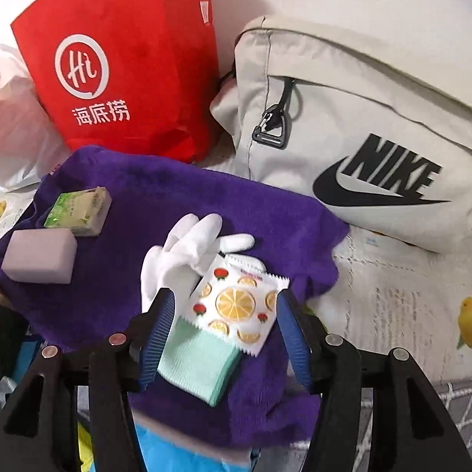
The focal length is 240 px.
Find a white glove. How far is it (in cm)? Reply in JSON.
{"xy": [176, 265], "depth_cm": 17.1}
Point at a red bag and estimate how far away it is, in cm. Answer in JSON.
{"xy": [118, 51], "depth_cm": 15.8}
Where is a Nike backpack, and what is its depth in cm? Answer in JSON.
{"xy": [328, 114], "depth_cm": 16.1}
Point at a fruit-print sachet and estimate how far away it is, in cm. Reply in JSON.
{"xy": [232, 304], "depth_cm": 17.1}
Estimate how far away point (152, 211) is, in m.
0.24
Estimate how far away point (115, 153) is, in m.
0.27
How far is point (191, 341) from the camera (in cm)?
15.8
